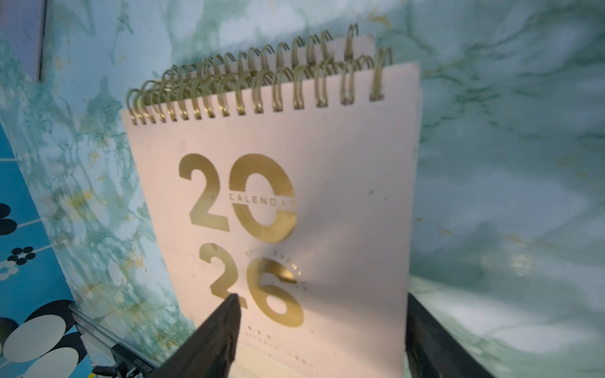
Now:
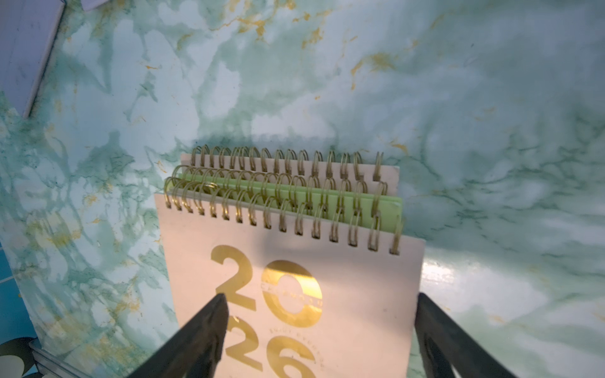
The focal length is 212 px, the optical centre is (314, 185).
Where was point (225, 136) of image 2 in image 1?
[196, 57]
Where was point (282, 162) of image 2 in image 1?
[245, 62]
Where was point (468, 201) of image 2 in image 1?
[471, 77]
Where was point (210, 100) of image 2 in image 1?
[179, 18]
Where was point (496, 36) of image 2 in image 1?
out of view
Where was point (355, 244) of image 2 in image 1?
moved
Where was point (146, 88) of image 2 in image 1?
[122, 20]
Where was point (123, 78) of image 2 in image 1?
[103, 16]
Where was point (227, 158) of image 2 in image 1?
[193, 73]
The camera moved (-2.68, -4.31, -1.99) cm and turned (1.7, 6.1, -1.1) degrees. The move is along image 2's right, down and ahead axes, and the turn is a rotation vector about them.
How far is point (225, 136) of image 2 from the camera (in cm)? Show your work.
Same point in image 1: (196, 57)
Lens distortion: small, but non-square pixels can throw off triangulation
Depth: about 15.1 cm
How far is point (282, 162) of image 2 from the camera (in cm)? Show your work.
Same point in image 1: (245, 62)
Lens distortion: small, but non-square pixels can throw off triangulation
Depth: about 12.5 cm
